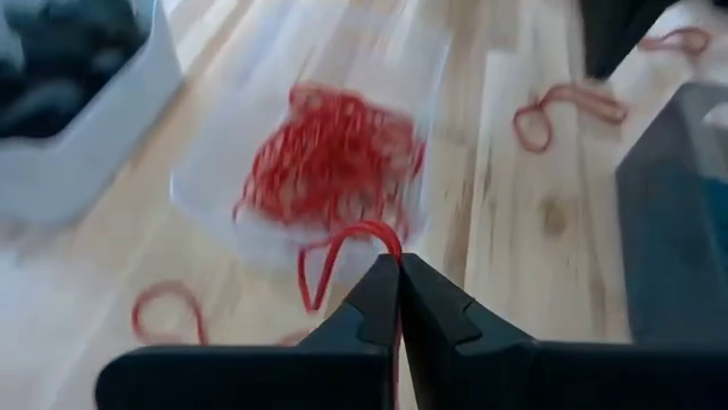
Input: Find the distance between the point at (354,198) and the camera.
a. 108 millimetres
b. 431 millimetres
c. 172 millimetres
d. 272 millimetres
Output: d
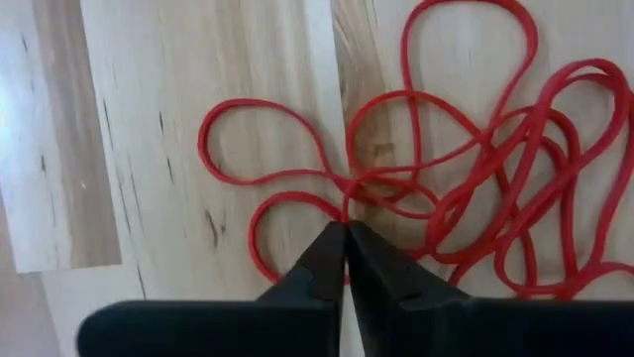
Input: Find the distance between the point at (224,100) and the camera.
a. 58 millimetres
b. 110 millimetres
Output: b
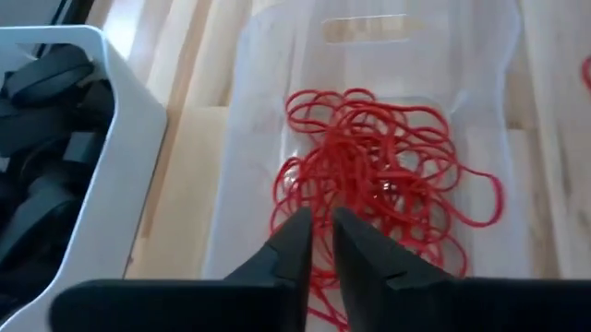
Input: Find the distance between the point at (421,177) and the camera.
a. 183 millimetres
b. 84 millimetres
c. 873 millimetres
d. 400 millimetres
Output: a
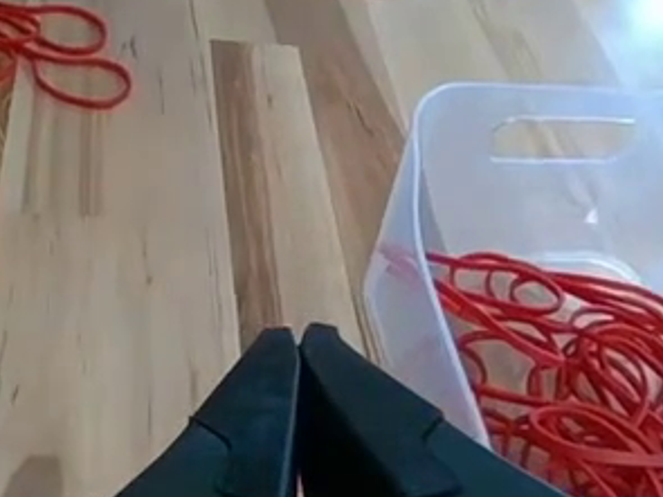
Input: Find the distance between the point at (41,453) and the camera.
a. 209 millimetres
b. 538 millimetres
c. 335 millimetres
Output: a
